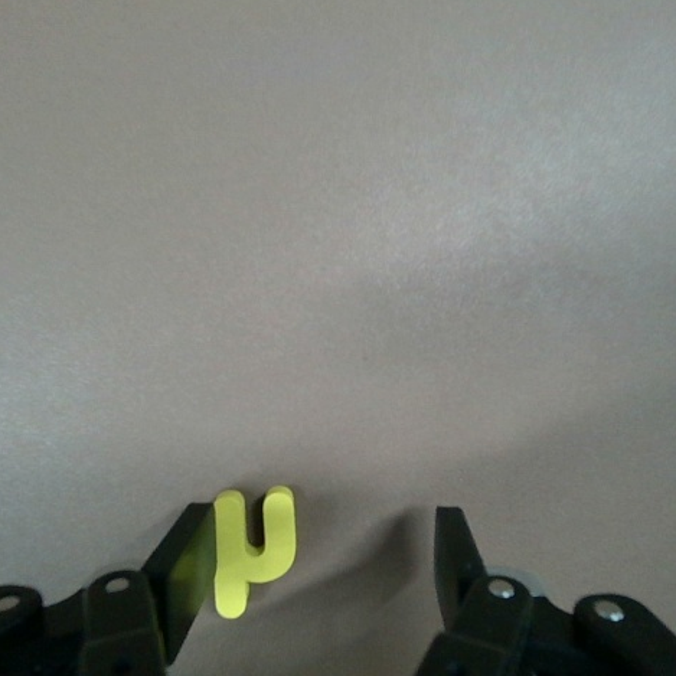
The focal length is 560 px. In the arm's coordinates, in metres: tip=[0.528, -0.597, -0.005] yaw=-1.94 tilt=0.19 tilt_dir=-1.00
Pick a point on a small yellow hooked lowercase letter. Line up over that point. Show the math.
Small yellow hooked lowercase letter: pixel (232, 558)
Where the gripper would land: (323, 547)
Error right in the picture ≈ -0.026 m
Error up in the picture ≈ 0.000 m
Picture right, in the arm's axes = (cos(yaw), sin(yaw)) = (cos(-1.94), sin(-1.94)) = (-0.361, -0.933)
Picture up, in the arm's axes = (-sin(yaw), cos(yaw)) = (0.933, -0.361)
Move = error right × picture right + error up × picture up = -0.026 × (-0.361, -0.933) + 0.000 × (0.933, -0.361) = (0.009, 0.024) m
Goal = tip + move = (0.528, -0.597) + (0.009, 0.024) = (0.537, -0.573) m
Length of the move = √(0.009² + 0.024²) = 0.026 m
Lined up already (within 0.02 m)? 0.026 ≥ 0.02, so no
